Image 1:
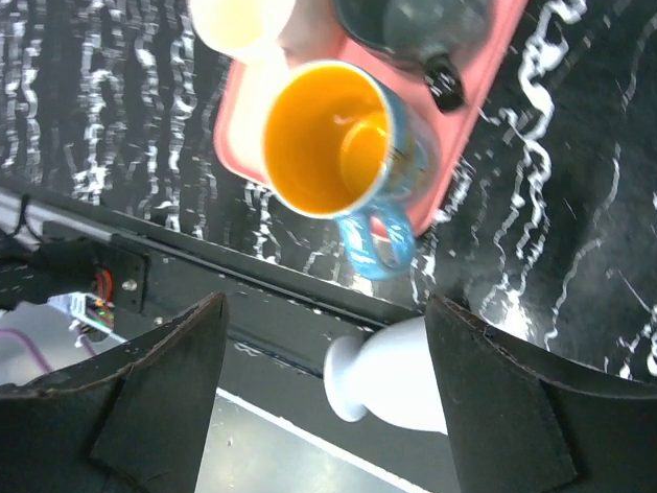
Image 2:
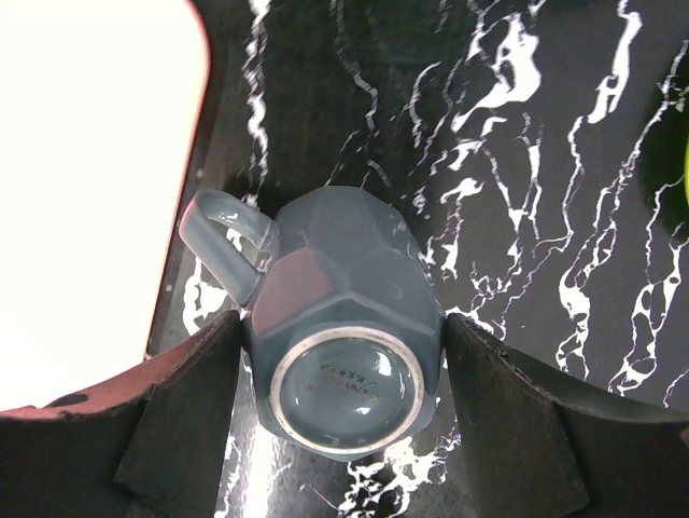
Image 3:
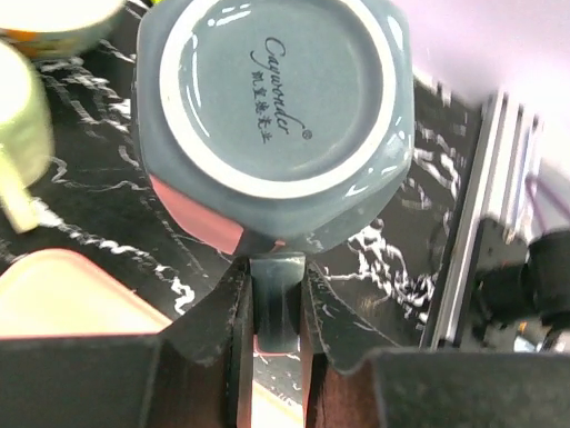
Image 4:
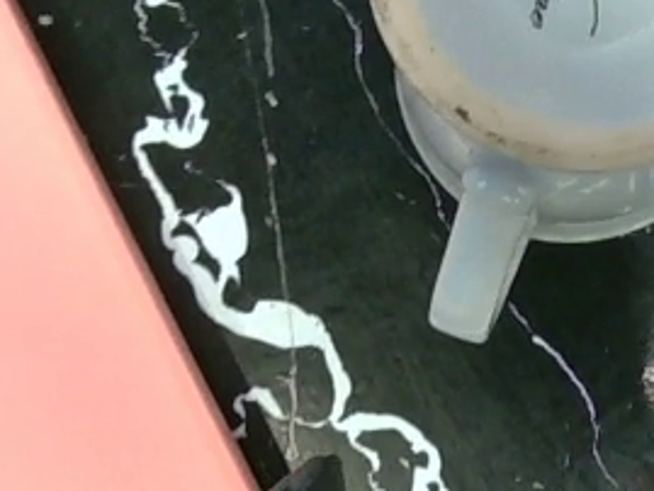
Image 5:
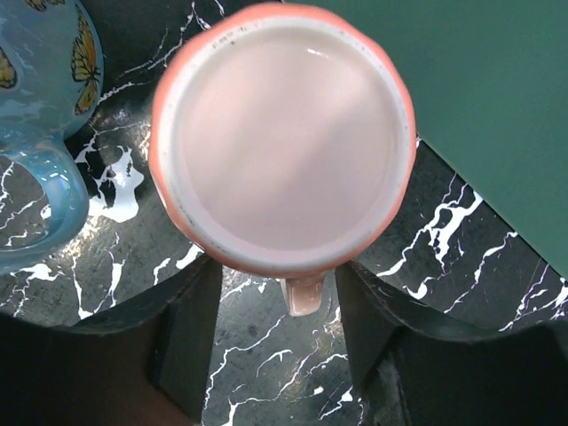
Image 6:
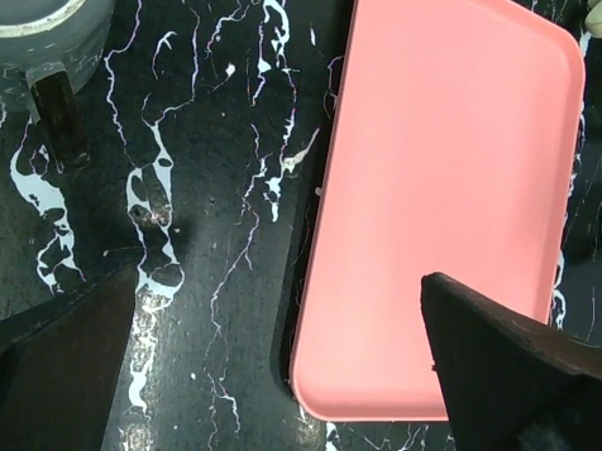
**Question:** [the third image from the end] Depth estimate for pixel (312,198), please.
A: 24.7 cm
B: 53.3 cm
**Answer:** A: 24.7 cm

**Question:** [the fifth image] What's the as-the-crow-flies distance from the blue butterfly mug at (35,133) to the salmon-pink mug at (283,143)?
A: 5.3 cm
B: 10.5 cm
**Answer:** B: 10.5 cm

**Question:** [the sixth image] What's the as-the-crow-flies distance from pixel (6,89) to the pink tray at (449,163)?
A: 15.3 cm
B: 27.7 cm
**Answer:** B: 27.7 cm

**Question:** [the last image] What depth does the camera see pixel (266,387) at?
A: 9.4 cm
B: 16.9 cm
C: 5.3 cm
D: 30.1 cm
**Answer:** D: 30.1 cm

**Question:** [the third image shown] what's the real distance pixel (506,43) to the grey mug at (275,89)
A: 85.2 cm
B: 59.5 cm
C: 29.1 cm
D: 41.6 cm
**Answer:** B: 59.5 cm

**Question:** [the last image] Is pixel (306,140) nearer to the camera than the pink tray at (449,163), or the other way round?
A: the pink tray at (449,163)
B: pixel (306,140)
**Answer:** B: pixel (306,140)

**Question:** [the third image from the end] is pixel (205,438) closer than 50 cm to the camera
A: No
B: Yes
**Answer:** B: Yes

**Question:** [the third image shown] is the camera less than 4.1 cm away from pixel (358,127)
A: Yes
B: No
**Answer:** B: No

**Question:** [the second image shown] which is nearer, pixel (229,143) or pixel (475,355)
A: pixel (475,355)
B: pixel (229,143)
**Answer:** A: pixel (475,355)

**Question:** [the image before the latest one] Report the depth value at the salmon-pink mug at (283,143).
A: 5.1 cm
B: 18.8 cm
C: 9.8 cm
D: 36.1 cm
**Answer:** C: 9.8 cm

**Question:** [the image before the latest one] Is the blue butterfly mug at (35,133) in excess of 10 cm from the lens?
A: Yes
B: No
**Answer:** A: Yes

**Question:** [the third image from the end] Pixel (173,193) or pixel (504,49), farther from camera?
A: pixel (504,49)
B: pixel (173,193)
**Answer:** B: pixel (173,193)

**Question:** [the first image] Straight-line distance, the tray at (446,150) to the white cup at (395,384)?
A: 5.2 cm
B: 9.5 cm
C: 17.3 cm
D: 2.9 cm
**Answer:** C: 17.3 cm

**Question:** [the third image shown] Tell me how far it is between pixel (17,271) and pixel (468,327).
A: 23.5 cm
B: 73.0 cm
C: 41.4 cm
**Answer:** C: 41.4 cm

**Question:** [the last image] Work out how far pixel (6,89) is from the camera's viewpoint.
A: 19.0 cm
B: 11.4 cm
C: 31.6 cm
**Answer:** A: 19.0 cm

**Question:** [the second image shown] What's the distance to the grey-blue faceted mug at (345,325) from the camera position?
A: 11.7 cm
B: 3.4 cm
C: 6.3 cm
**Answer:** A: 11.7 cm

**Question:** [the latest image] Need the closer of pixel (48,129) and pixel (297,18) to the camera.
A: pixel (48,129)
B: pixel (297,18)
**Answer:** A: pixel (48,129)

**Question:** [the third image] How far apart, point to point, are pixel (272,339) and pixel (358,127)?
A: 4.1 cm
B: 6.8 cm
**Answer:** B: 6.8 cm

